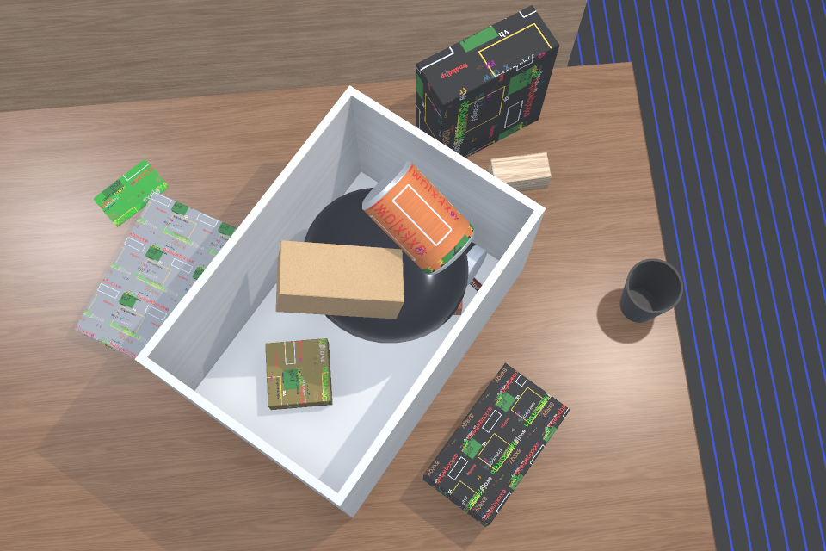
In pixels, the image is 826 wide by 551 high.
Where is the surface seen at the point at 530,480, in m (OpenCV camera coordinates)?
(0.143, 0.249, 1.184)

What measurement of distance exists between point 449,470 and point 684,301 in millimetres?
1214

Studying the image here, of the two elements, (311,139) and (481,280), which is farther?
(481,280)

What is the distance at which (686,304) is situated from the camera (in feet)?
7.149

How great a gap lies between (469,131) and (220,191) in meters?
0.340

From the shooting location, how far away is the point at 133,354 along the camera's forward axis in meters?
1.201

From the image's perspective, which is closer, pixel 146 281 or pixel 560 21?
pixel 146 281

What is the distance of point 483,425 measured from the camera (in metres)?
1.135

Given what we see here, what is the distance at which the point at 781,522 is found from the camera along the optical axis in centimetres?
204.2

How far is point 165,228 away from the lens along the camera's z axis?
124.9 centimetres

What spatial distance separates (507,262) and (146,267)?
48.1 cm

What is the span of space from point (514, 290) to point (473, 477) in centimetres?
25.9

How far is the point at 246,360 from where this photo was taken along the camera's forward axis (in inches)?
48.15

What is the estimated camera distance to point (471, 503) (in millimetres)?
1109

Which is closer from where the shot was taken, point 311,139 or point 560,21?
point 311,139

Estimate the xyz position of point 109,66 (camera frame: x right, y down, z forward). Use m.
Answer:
(-0.529, -0.364, 1.700)

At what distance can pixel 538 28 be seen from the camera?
114.0 centimetres
